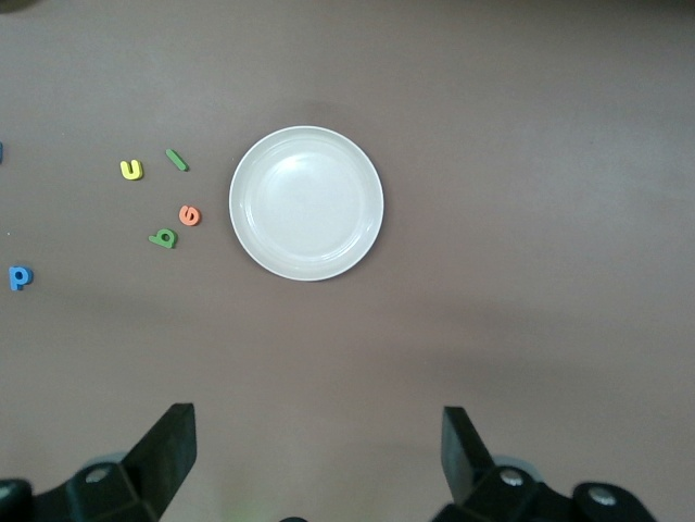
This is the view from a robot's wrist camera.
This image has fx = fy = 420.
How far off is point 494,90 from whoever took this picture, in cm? 54.1
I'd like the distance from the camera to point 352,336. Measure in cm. 59.7
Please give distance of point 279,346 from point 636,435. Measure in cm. 54.4
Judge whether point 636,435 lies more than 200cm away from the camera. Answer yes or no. no
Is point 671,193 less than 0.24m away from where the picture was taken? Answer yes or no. no
